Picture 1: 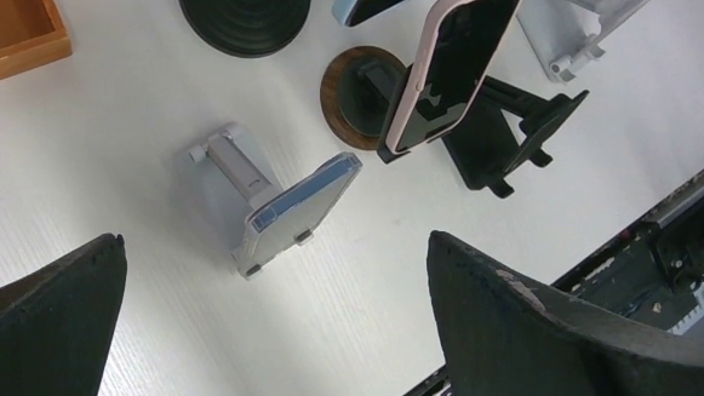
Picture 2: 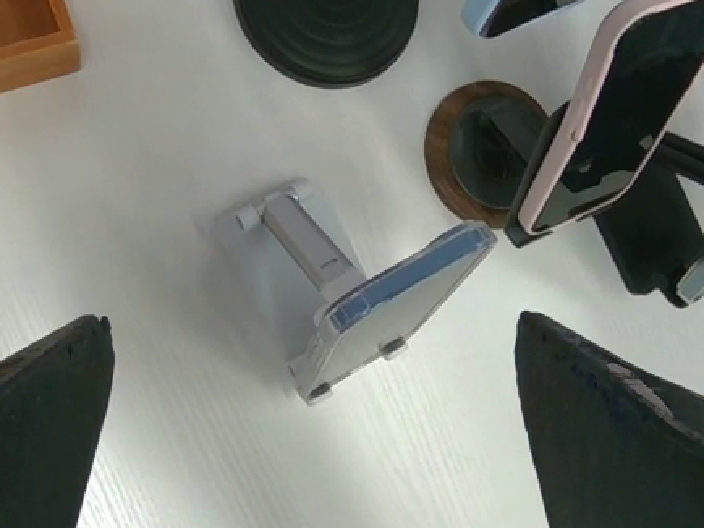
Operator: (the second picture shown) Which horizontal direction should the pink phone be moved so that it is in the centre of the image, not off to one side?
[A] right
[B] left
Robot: [B] left
